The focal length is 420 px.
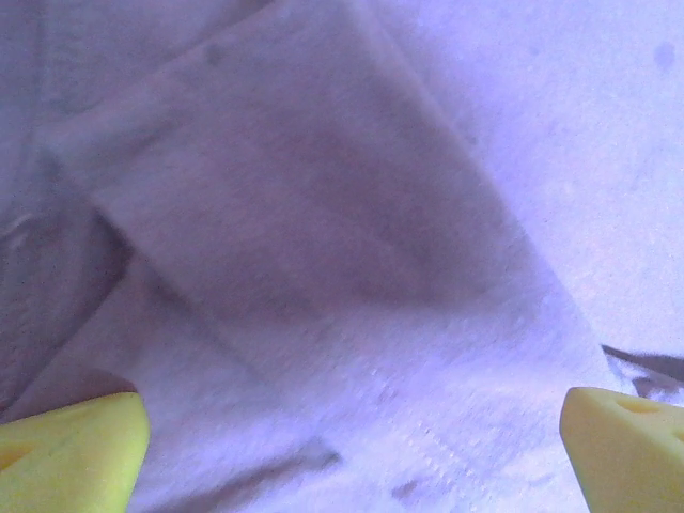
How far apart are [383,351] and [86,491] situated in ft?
0.244

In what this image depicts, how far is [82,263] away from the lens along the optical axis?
0.294 ft

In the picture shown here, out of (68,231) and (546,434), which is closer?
(68,231)

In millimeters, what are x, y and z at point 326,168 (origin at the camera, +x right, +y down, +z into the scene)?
(-5, -23, 109)

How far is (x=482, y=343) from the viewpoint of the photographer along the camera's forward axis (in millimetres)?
130

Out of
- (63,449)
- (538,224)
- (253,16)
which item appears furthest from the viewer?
(538,224)

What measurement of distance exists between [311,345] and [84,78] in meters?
0.079

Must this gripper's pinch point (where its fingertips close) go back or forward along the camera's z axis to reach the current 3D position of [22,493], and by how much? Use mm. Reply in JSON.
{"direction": "back", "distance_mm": 32}

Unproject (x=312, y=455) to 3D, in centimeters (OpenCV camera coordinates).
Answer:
(-0.9, 5.7, 11.8)

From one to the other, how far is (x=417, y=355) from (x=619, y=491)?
2.24 inches

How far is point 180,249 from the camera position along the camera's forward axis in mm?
96

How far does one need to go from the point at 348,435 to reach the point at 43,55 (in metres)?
0.115

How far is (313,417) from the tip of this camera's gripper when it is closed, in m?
0.024

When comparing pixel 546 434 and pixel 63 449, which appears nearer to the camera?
pixel 63 449

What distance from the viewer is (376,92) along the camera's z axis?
11.2 centimetres

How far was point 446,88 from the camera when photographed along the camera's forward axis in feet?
0.397

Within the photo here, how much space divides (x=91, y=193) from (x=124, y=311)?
0.027 m

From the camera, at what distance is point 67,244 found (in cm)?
8.8

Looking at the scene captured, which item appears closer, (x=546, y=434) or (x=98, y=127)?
(x=98, y=127)

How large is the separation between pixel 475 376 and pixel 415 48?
0.327 ft

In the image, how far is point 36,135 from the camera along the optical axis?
0.273 ft

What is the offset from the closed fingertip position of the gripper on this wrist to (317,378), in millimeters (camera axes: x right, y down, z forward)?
(-9, -2, 18)

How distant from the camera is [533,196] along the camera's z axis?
14.1 cm

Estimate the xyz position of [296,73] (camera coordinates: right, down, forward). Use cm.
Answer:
(-1.2, -4.6, 10.3)

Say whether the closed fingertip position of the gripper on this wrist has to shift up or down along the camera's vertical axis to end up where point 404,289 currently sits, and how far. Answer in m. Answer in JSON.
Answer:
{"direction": "up", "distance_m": 0.025}

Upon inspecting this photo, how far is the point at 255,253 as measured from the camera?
0.103m

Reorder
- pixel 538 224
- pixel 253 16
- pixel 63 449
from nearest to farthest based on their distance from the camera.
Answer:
pixel 63 449 → pixel 253 16 → pixel 538 224
